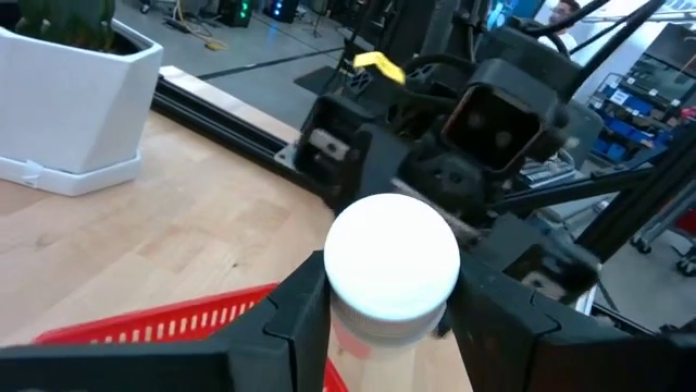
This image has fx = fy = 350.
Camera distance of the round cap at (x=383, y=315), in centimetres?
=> 8.2
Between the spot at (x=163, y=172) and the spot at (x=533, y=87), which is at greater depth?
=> spot at (x=163, y=172)
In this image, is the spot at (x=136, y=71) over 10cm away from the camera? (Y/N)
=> Y
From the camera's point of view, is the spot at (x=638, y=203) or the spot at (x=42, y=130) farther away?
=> spot at (x=638, y=203)
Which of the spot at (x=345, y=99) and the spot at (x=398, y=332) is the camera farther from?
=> spot at (x=345, y=99)
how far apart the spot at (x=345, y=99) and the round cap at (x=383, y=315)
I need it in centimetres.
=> 14.8
